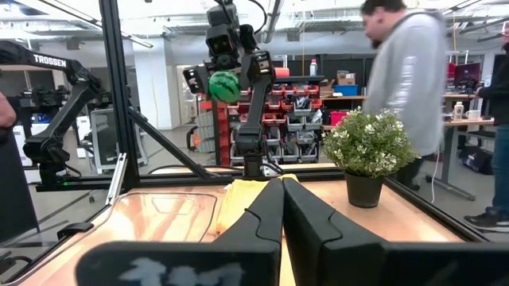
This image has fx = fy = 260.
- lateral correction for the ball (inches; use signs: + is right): -2.6
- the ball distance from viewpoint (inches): 17.8
